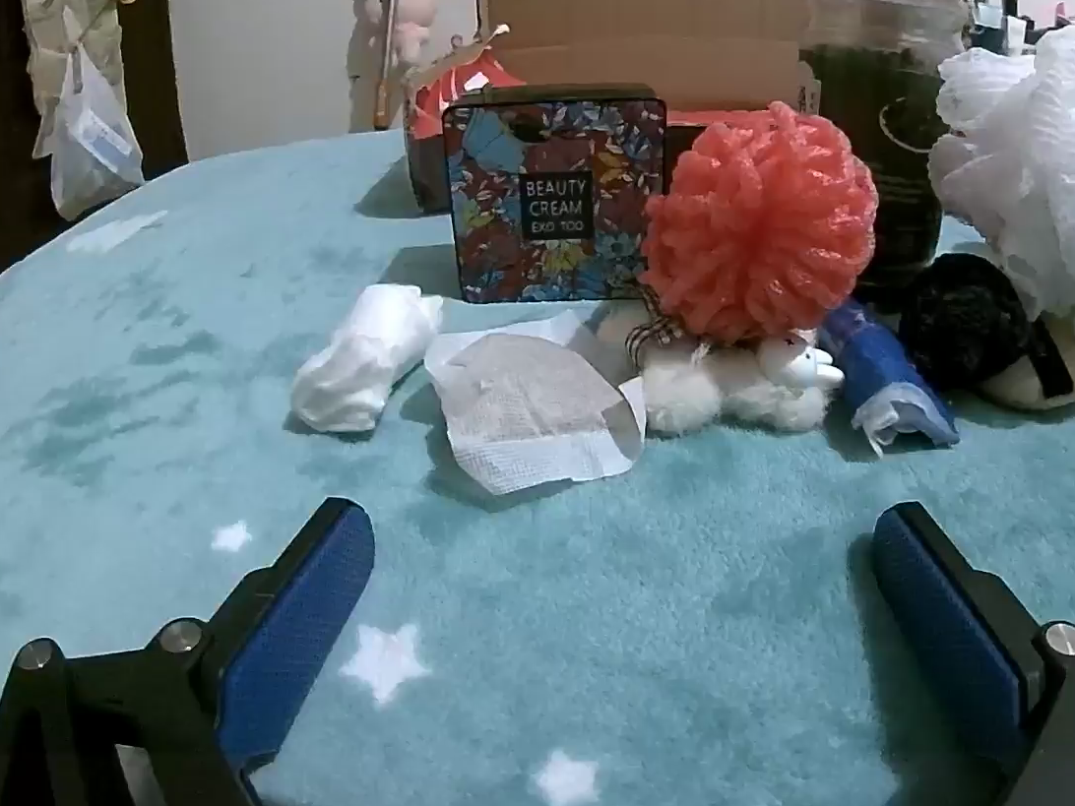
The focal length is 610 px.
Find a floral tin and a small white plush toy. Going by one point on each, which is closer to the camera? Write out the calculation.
Floral tin: at (556, 199), depth ≈ 18.5 cm
Small white plush toy: at (743, 386), depth ≈ 13.9 cm
Comparison: 13.9 < 18.5
Answer: small white plush toy
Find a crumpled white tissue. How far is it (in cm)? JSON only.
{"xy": [364, 361], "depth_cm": 13.6}
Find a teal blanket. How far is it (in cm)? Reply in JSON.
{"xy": [527, 691], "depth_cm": 8.3}
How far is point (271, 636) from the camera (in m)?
0.068
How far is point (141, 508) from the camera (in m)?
0.109
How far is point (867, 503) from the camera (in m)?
0.118
